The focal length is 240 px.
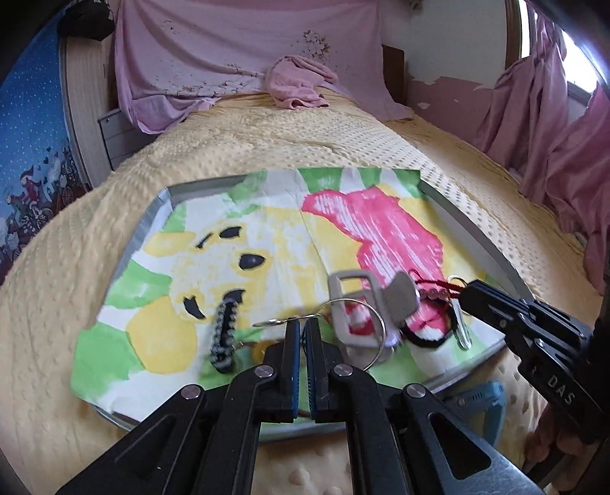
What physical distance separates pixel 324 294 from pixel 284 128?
533 mm

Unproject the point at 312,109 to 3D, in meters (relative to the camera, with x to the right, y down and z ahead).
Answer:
(0.040, -0.587, 0.741)

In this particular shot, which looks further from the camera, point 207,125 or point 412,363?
point 207,125

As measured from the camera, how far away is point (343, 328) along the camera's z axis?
12.1 cm

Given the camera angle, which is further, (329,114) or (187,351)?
(329,114)

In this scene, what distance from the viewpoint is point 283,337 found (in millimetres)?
149

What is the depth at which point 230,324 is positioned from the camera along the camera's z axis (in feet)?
0.495

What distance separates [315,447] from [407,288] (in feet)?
0.344

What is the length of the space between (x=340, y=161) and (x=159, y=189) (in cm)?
29.5

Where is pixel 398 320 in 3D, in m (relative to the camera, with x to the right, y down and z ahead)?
(0.055, 0.031, 0.123)

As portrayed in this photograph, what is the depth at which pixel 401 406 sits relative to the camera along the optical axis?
0.062 m

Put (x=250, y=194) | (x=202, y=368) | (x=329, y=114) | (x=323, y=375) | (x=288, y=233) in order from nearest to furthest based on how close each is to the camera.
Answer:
(x=323, y=375)
(x=202, y=368)
(x=288, y=233)
(x=250, y=194)
(x=329, y=114)

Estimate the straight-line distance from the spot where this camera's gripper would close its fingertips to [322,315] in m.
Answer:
0.034

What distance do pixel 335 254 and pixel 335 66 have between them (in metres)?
1.495

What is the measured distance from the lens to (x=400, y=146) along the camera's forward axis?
1.616 feet

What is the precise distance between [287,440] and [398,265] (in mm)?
172

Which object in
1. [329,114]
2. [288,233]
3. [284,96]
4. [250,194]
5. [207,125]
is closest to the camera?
[288,233]

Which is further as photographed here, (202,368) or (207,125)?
(207,125)

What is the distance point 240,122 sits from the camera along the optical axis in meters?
0.593

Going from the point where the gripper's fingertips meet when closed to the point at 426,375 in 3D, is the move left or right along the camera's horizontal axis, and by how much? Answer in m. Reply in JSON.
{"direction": "right", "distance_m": 0.084}

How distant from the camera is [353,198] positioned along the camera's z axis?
27.0 cm

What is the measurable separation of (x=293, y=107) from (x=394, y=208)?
75.9 centimetres

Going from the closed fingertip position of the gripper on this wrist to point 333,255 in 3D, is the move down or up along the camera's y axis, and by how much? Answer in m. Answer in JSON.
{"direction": "up", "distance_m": 0.044}

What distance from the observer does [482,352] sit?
0.137m

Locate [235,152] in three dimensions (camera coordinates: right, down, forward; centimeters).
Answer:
(-12.1, -20.7, 38.5)

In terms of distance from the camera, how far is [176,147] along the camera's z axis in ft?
1.371

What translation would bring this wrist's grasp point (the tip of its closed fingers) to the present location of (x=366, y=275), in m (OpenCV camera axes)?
(0.044, -0.028, 0.023)
